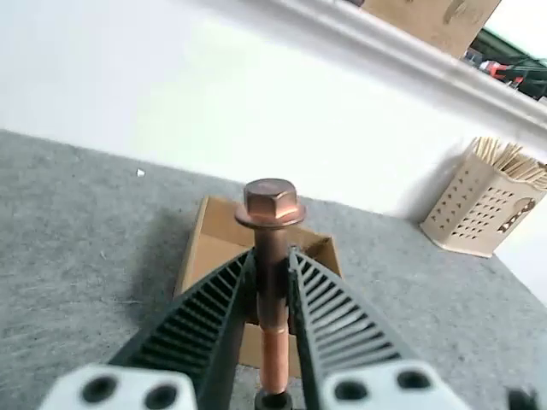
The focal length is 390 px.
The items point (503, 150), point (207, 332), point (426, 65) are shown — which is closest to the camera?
point (207, 332)

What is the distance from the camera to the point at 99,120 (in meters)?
0.469

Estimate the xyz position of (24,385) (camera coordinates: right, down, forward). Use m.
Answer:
(-0.157, 0.113, 0.241)

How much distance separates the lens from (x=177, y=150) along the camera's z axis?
51.8 centimetres

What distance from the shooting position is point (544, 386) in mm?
492

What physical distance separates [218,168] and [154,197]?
0.111 m

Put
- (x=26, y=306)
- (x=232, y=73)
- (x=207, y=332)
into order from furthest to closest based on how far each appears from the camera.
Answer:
1. (x=232, y=73)
2. (x=26, y=306)
3. (x=207, y=332)

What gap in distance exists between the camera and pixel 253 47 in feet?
1.548

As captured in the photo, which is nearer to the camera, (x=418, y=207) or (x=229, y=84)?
(x=229, y=84)

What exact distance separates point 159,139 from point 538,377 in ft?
1.924

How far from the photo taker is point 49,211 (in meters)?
0.379

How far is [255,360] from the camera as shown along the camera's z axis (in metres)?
0.306

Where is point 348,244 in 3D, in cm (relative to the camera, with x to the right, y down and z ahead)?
(11.3, 5.9, 58.6)

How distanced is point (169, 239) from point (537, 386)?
49.3 cm

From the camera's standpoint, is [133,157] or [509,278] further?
[509,278]

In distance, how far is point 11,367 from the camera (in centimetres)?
24.6

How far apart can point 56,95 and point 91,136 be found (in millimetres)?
58

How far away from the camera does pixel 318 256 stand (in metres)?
0.434

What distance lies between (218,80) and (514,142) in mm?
529

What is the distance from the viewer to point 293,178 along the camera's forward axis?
595 millimetres

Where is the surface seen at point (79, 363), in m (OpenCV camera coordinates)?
(-0.135, 0.109, 0.268)

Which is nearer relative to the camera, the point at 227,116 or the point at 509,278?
the point at 227,116

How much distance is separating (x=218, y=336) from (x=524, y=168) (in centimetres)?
77.7
